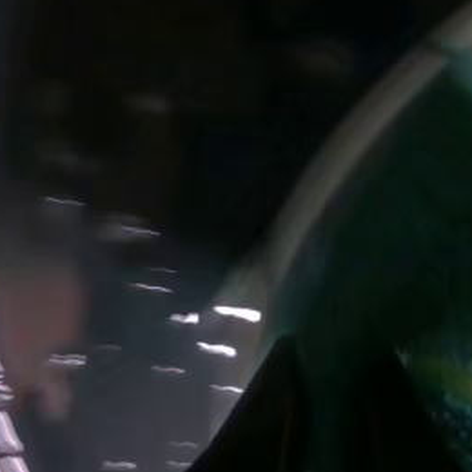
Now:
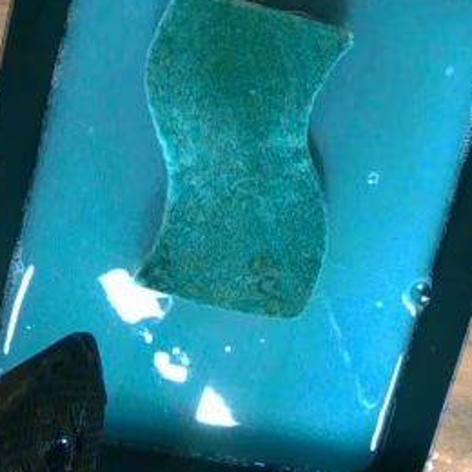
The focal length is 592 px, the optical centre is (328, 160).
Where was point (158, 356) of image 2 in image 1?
out of view
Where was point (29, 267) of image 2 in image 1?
out of view
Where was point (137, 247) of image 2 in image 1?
out of view
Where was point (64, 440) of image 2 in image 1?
on the gripper
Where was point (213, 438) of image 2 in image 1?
out of view
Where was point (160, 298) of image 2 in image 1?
out of view
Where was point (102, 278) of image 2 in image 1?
out of view
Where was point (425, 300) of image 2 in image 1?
out of view
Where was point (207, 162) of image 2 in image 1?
out of view
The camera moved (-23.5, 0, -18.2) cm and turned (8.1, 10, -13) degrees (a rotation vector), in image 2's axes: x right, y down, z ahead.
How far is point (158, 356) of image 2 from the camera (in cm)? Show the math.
In image 1: out of view, so can't triangulate
Estimated depth ≈ 25.4 cm
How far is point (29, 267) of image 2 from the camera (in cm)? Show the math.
In image 1: out of view, so can't triangulate
Estimated depth ≈ 24.1 cm
